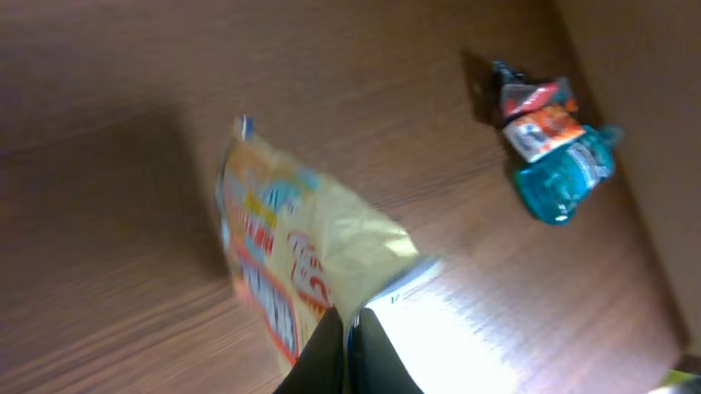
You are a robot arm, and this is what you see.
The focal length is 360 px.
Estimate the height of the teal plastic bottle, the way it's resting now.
About 3.6 centimeters
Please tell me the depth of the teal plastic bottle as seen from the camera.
About 42.4 centimeters
